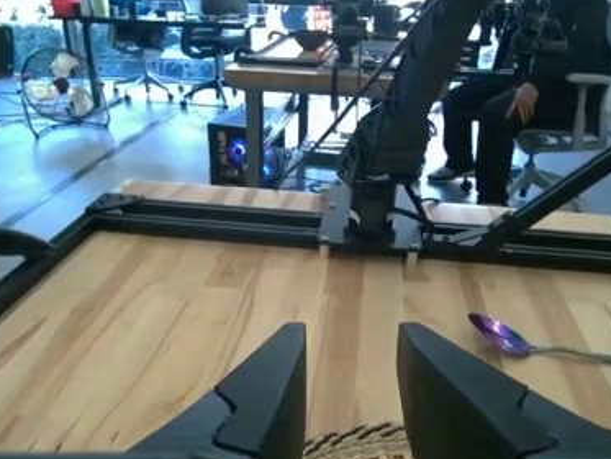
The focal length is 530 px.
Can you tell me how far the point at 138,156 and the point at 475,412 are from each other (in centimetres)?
375.0

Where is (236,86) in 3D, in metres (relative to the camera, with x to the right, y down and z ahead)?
(-0.242, -0.503, 1.897)

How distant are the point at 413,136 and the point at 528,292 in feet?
0.71

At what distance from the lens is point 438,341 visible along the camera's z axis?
0.09 m

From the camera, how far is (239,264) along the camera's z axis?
64.0 centimetres

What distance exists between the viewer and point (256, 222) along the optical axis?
0.72 metres

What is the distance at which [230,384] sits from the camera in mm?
75

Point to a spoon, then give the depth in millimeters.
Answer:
(565,351), 497 millimeters

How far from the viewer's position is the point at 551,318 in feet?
1.79

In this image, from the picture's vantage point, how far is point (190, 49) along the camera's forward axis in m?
4.21

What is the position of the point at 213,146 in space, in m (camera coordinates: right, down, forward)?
(-0.450, -0.403, 2.630)

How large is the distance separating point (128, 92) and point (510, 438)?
16.684 ft

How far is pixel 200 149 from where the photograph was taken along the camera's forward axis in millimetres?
3740

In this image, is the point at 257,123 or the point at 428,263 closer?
the point at 428,263

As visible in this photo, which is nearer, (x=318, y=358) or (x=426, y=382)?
(x=426, y=382)

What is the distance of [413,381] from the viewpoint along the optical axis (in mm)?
92

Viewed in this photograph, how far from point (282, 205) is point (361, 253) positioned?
0.16 meters

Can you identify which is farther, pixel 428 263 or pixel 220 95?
pixel 220 95
